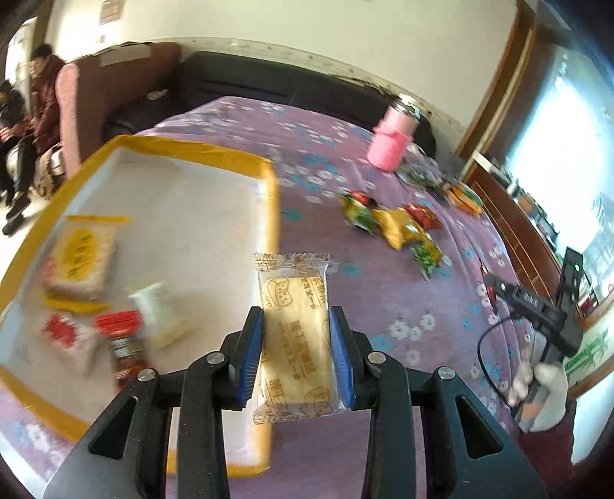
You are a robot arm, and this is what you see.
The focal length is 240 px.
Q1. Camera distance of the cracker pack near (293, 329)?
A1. Maybe 11.5cm.

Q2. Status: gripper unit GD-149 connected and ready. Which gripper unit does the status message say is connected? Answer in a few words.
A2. GD-149

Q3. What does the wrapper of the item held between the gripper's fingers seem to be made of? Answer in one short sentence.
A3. It seems to be made of thin plastic film.

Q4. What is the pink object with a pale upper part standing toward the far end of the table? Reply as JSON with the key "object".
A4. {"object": "bottle"}

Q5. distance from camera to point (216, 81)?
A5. Somewhere near 116.4cm.

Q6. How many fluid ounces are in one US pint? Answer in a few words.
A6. 16 US fluid ounces

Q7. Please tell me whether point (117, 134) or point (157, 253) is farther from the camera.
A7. Point (117, 134) is the more distant one.

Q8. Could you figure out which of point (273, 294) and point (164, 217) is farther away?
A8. My answer is point (164, 217).

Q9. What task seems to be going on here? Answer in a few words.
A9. Sorting packaged snacks into a box

